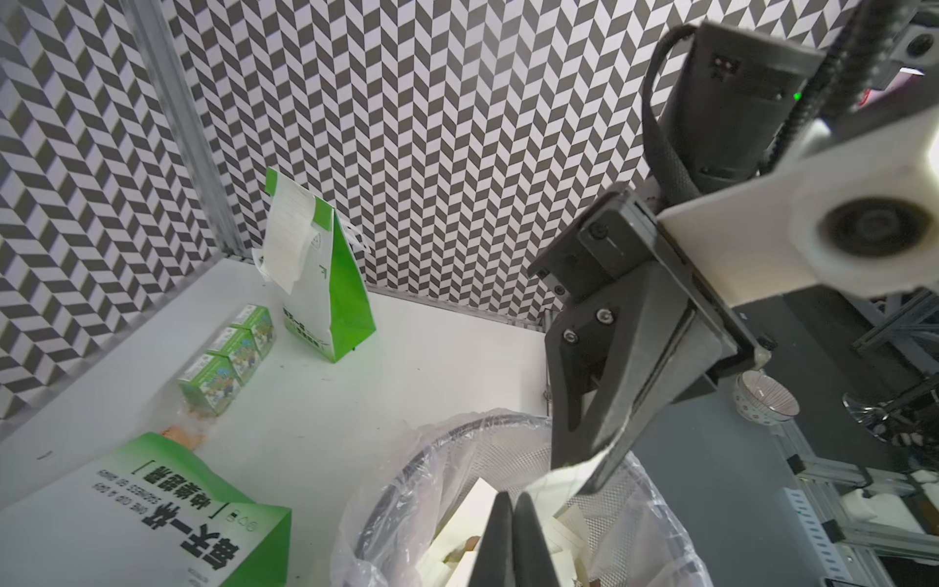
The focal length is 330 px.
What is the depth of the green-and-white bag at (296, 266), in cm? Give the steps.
Real size: about 13.5 cm
Endpoints: (265, 277), (350, 247)
Size in pixels = sqrt((350 - 265)^2 + (277 - 247)^2) = 90 px
Depth = focal length * real size / size in pixels = 330 * 13.5 / 90 = 49.5 cm
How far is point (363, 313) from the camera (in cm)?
57.0
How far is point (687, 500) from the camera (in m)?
0.539
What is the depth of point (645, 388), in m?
0.113
